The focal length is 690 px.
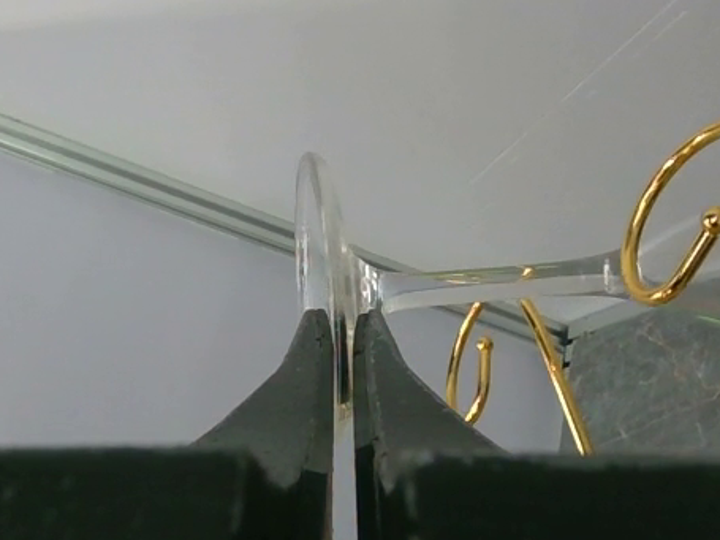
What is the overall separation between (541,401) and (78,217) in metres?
0.599

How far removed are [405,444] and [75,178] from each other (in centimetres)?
76.2

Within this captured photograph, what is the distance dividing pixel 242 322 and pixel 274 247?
0.096 meters

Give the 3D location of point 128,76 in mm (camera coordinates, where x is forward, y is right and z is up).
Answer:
(604, -207, 173)

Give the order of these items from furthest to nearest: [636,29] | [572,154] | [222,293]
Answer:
[222,293] → [572,154] → [636,29]

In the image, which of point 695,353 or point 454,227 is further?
point 454,227

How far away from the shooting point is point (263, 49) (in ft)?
1.725

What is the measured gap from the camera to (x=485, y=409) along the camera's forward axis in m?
0.853

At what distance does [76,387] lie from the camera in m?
0.705

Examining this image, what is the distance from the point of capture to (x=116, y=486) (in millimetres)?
34

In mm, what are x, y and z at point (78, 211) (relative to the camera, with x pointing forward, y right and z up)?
(750, -311, 65)

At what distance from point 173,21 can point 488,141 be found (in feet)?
0.883

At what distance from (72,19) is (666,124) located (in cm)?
47.3

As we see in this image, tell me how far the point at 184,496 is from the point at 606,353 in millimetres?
772

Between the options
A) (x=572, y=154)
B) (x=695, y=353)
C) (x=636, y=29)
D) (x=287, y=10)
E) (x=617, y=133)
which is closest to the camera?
(x=636, y=29)

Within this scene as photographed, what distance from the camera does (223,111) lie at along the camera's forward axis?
62.0cm

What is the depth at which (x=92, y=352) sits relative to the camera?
0.719 m

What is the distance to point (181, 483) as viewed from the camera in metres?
0.034

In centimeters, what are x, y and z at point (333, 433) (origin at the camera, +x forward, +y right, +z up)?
(8.7, -0.3, -2.0)

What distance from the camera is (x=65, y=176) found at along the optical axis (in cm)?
75.5

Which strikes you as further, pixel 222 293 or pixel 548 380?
pixel 548 380

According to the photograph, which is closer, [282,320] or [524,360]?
[282,320]

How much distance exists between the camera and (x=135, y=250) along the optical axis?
2.495 feet
